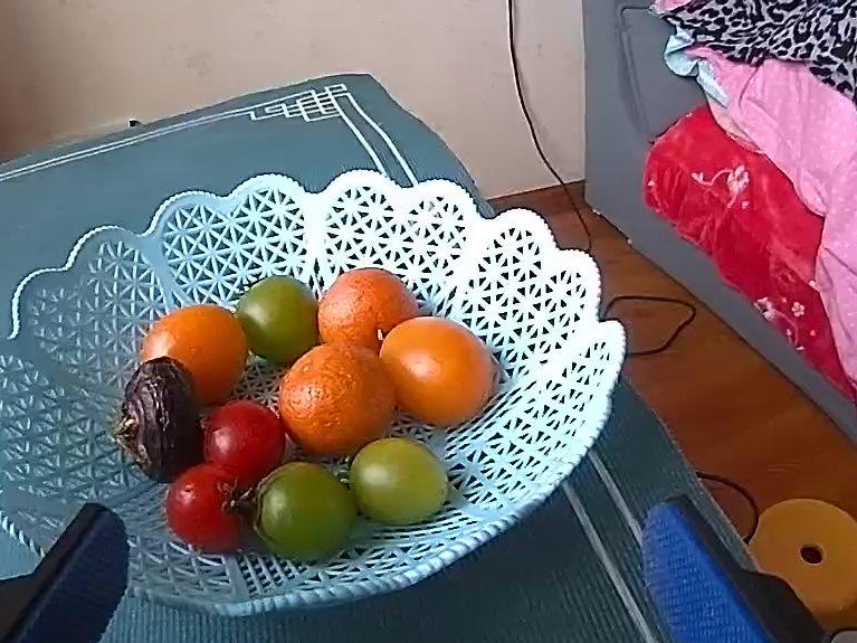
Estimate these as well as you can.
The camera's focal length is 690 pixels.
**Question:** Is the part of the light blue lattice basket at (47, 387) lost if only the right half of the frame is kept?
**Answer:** Yes

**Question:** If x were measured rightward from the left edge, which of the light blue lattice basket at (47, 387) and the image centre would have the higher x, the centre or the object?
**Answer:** The centre

